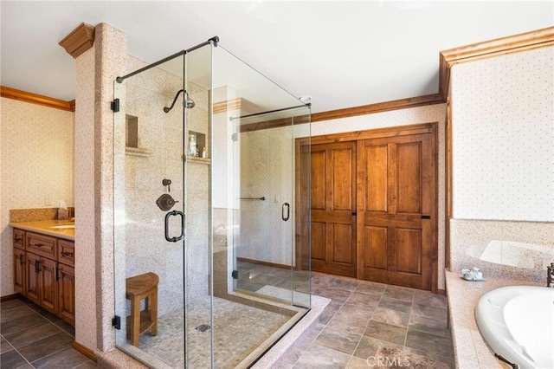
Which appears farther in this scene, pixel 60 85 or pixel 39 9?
pixel 60 85

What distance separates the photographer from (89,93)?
1.96m

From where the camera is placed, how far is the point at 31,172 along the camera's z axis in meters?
3.23

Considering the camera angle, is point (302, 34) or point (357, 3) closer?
point (357, 3)

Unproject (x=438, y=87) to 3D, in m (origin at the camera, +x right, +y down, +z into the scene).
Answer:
(1.85, -1.11, 3.03)

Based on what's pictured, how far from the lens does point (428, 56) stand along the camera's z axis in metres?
2.37

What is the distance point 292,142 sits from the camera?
3324mm

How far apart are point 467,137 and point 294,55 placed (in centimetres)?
167

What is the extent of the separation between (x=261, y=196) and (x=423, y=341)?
2115mm

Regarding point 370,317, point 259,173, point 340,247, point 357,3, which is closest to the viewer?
point 357,3

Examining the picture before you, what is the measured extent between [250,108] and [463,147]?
215cm

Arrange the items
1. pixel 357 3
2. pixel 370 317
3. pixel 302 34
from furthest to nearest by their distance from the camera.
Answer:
1. pixel 370 317
2. pixel 302 34
3. pixel 357 3

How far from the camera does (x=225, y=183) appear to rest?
277 centimetres

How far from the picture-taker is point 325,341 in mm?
2242

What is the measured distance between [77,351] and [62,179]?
7.84ft

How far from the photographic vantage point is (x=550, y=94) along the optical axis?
2.02 m

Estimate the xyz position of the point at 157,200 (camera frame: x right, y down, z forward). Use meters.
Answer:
(-0.95, 0.13, 2.12)

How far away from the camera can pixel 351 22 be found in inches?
74.5

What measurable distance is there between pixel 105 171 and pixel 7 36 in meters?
1.34

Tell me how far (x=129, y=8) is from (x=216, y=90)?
788 mm

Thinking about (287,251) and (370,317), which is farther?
(287,251)

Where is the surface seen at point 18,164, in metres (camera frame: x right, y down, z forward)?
(-3.06, -0.24, 3.12)

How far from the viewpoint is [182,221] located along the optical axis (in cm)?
176
